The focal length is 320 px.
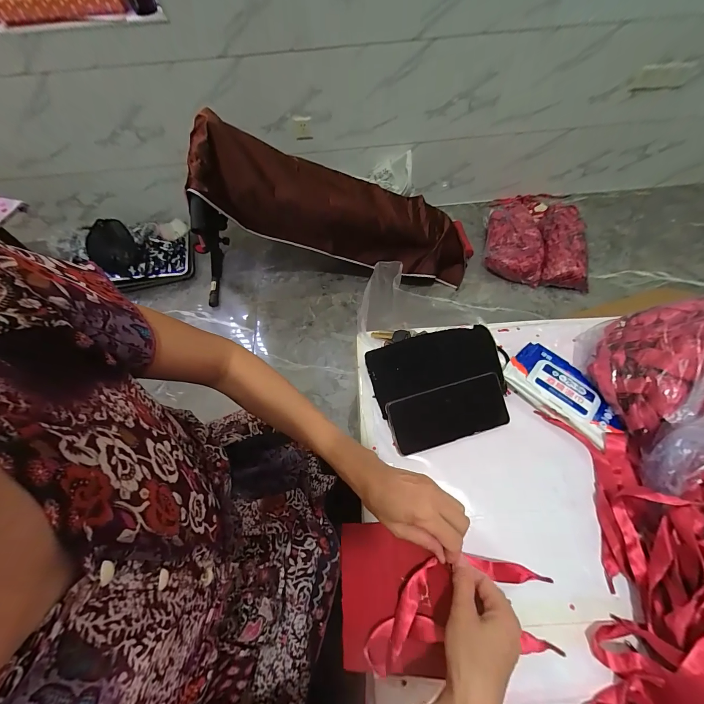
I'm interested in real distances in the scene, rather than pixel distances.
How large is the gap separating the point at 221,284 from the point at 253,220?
22.69 inches

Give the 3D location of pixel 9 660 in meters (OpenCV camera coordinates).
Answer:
(-0.155, 0.140, 0.143)

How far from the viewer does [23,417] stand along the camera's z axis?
0.17 m

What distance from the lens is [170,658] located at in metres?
0.23

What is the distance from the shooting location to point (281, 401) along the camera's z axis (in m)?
0.38

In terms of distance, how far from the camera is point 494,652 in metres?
0.27

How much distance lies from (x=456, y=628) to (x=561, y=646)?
0.15 meters

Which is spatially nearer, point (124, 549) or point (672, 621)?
point (124, 549)

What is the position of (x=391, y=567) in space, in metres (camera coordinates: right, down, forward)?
(0.046, 0.256, 0.375)

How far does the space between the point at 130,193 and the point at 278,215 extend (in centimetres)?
108.4

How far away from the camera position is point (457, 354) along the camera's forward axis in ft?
1.54

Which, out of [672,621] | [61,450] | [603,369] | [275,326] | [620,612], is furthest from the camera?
[275,326]

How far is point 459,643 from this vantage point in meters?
0.28

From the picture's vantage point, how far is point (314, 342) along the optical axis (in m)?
1.50

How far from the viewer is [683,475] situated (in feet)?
1.12

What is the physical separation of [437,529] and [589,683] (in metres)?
0.23

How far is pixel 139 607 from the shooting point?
0.20 m

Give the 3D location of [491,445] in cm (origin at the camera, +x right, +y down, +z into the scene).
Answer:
(19.8, 13.3, 44.9)

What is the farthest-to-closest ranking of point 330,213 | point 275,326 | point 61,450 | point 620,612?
point 275,326 > point 330,213 > point 620,612 > point 61,450

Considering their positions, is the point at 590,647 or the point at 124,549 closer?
the point at 124,549

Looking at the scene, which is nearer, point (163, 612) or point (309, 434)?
point (163, 612)

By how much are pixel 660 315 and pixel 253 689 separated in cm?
72.3

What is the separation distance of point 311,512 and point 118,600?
12.62 inches
